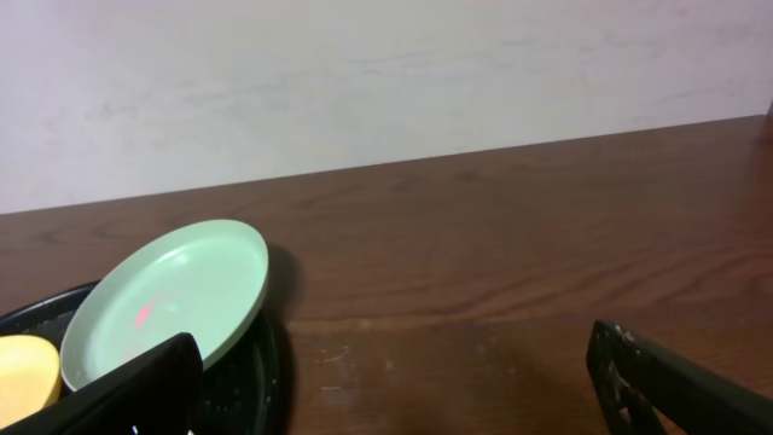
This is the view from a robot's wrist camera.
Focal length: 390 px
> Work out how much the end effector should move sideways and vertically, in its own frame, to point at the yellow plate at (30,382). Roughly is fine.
Go 29 cm left and 19 cm down.
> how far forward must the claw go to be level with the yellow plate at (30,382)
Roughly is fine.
Still 16 cm.
